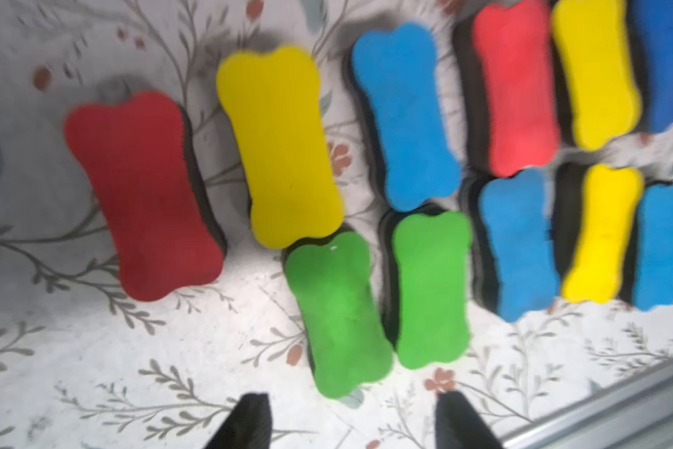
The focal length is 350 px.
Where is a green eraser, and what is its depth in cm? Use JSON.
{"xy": [324, 270], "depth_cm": 14.9}
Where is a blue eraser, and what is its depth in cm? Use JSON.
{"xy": [395, 59], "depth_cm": 14.2}
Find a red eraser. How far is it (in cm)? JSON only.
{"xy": [128, 142], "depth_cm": 12.1}
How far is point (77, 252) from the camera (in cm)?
14.1
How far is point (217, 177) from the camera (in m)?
0.150
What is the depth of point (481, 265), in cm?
18.4
